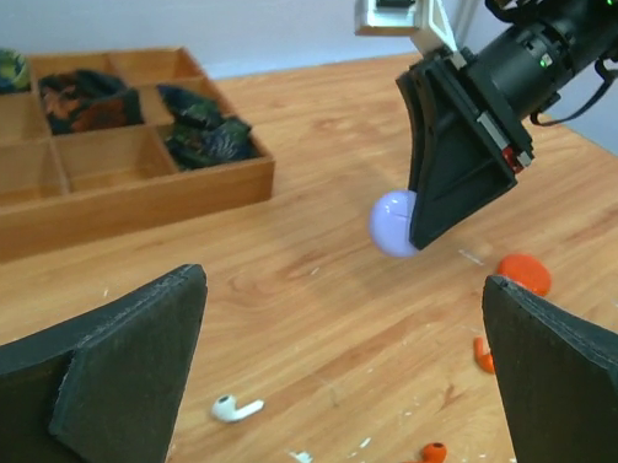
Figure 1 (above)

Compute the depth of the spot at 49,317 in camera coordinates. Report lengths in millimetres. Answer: about 352 mm
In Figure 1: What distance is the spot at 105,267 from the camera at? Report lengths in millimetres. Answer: about 392 mm
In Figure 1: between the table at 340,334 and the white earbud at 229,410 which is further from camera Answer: the table
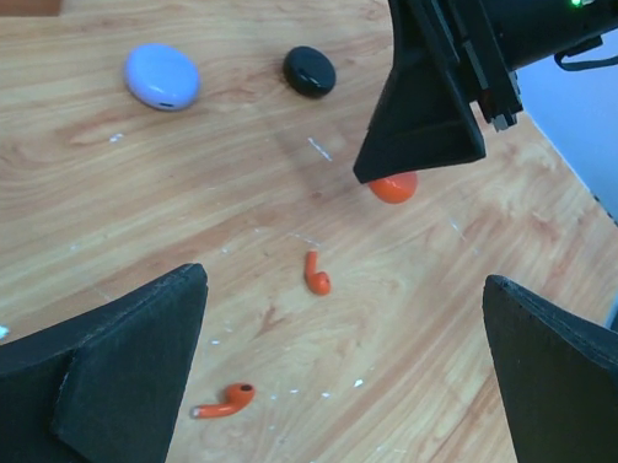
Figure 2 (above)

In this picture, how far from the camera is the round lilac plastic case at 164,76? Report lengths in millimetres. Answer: about 323 mm
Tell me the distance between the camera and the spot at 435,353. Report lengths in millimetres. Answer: about 351 mm
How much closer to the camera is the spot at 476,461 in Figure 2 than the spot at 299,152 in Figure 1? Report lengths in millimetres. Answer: 228 mm
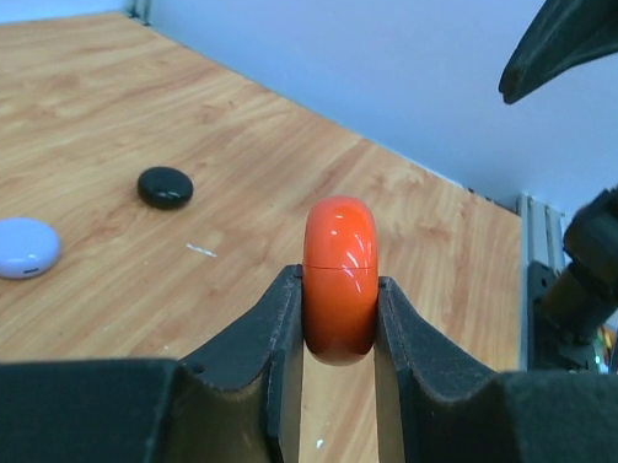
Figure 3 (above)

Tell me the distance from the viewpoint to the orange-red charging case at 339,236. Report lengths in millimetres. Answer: about 124 mm
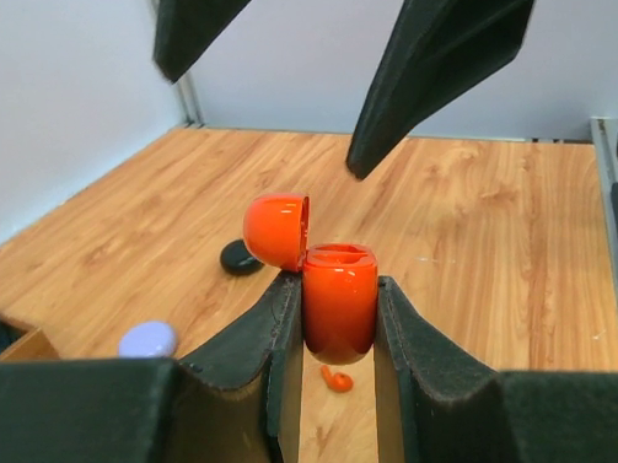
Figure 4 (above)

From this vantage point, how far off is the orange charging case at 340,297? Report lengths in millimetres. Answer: about 119 mm
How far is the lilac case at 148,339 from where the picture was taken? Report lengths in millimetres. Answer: about 426 mm
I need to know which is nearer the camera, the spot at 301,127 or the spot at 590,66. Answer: the spot at 590,66
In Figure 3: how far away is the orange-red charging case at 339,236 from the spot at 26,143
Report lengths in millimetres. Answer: about 428 mm
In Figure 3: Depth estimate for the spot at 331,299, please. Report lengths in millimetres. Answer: about 119 mm
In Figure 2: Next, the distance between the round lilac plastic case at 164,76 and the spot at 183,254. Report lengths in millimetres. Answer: about 123 mm
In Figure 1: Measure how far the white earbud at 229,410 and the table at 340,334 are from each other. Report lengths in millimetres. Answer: about 104 mm
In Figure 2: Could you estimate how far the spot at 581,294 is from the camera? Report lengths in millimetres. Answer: about 487 mm
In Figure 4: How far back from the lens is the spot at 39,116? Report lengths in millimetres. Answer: about 704 mm
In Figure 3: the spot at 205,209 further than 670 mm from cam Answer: no
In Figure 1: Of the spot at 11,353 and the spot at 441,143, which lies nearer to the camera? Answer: the spot at 11,353
